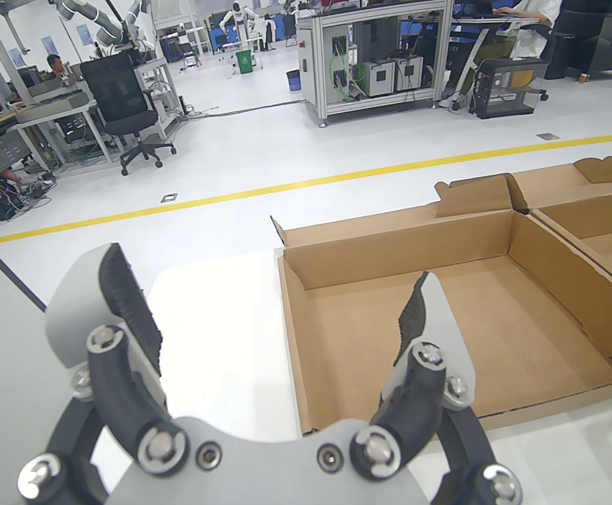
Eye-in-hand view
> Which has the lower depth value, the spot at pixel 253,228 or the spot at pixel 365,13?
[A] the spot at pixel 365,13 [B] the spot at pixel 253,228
B
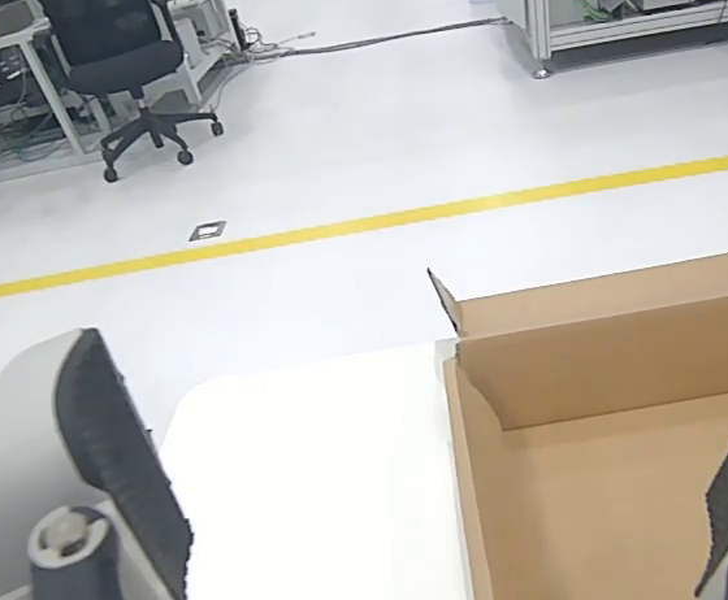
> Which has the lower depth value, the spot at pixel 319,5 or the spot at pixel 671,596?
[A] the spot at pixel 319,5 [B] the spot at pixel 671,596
B
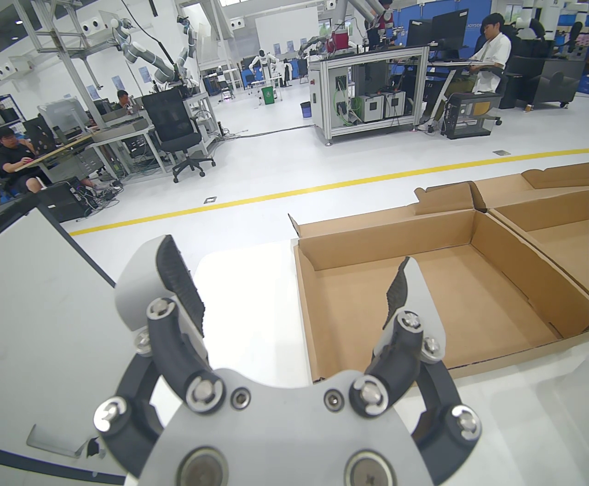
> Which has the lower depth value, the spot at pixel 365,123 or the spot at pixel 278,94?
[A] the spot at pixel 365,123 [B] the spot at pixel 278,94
A
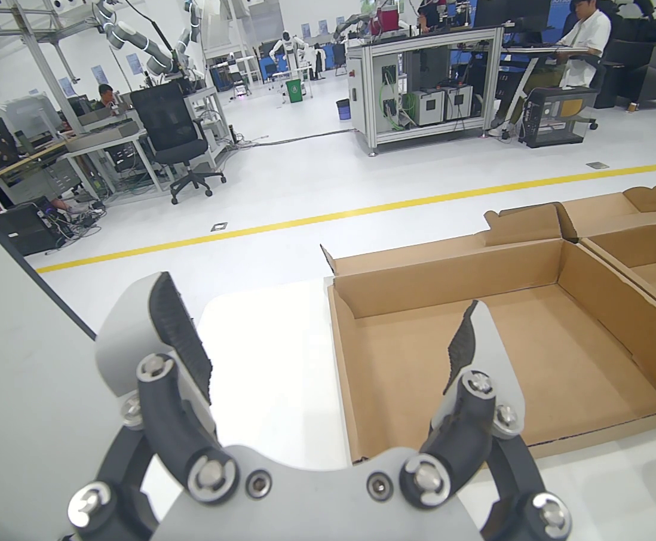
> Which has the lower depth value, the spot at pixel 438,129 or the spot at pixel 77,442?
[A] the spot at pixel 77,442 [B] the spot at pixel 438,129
A
